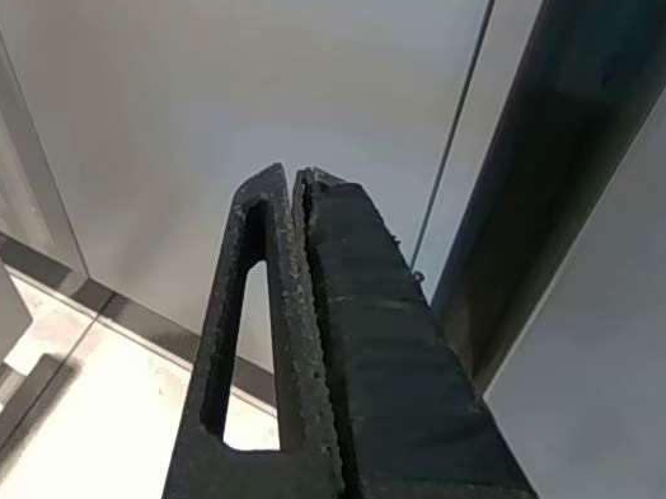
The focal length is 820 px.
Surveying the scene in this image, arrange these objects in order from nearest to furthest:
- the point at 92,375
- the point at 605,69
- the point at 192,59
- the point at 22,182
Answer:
the point at 605,69, the point at 192,59, the point at 22,182, the point at 92,375

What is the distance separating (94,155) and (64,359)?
347 millimetres

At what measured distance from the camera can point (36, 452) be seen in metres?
0.779

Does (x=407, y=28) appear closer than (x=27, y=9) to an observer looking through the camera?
Yes

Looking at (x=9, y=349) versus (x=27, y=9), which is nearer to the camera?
(x=27, y=9)

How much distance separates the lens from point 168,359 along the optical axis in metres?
0.836

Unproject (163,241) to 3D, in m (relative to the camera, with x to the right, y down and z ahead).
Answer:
(-0.134, -0.006, 0.615)

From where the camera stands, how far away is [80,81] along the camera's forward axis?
19.14 inches

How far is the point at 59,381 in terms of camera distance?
2.673 feet

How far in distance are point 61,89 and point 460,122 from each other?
0.869 feet

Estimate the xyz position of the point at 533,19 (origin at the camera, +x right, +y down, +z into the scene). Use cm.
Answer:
(7.7, -9.1, 32.6)

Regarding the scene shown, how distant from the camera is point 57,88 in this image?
0.503m

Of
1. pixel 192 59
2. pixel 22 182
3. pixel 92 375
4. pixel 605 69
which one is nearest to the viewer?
pixel 605 69

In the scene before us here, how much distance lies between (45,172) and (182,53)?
0.779 ft

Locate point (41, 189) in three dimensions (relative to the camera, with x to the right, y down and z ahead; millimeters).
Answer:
(-240, -49, 636)

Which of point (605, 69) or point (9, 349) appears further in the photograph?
point (9, 349)

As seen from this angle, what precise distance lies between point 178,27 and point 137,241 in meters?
0.264

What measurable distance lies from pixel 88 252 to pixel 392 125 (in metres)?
0.388

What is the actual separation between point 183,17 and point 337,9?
90 mm

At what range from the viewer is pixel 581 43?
0.333 meters

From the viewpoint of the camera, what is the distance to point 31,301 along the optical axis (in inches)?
33.05

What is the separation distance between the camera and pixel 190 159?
19.73 inches

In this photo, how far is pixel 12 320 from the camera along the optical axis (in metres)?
0.753
